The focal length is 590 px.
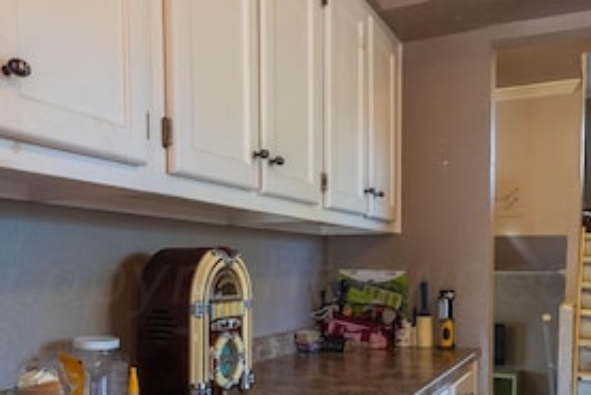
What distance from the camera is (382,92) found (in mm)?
2383

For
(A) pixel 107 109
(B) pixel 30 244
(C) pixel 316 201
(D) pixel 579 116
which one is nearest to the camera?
(A) pixel 107 109

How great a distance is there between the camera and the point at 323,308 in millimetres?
2459

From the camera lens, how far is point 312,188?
5.74ft

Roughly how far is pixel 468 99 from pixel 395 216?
1.80 ft

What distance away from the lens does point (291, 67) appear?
1.68 metres

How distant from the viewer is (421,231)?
249 cm

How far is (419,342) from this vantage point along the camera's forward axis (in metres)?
2.30

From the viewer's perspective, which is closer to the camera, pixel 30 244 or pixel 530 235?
pixel 30 244

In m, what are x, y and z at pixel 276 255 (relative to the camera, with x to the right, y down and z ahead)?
(-0.07, 0.23, 2.22)

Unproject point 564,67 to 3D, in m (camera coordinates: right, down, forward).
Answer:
(1.75, -0.81, 3.97)

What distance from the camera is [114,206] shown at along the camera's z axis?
1.40 meters

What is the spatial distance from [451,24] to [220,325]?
1.64 m

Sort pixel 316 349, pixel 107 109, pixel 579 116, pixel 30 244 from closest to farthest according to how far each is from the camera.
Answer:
pixel 107 109 < pixel 30 244 < pixel 316 349 < pixel 579 116

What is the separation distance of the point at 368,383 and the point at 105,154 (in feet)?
3.14

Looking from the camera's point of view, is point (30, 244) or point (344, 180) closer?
point (30, 244)

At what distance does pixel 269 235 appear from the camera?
2197mm

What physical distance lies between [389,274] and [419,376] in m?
0.82

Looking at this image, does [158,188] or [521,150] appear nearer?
[158,188]

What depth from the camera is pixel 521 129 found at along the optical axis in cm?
442

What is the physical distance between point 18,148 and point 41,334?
54 cm

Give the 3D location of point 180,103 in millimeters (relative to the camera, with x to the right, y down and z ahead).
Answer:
(-231, -179, 1216)

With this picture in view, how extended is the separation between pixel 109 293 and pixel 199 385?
0.34 meters
